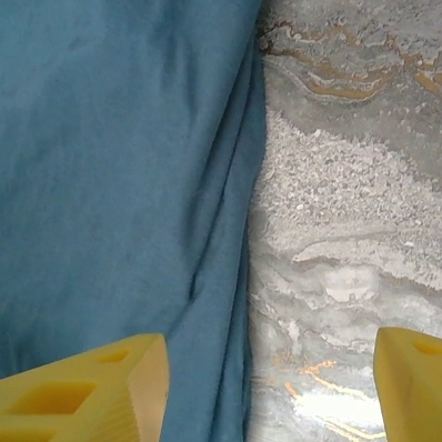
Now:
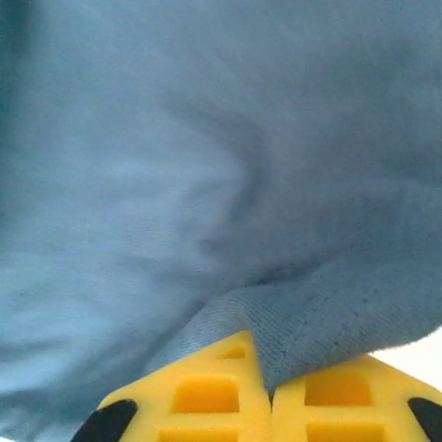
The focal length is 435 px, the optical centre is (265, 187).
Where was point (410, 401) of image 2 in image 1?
on the gripper
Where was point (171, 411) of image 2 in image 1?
on the gripper
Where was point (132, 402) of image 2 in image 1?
on the gripper
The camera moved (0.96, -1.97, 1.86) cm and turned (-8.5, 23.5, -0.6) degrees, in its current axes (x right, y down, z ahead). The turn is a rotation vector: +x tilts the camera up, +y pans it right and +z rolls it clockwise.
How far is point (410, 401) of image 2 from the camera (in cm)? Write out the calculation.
In image 1: it moves with the camera, so can't triangulate
Estimated depth ≈ 6.2 cm
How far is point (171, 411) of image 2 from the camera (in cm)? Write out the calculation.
In image 1: it moves with the camera, so can't triangulate
Estimated depth ≈ 6.4 cm
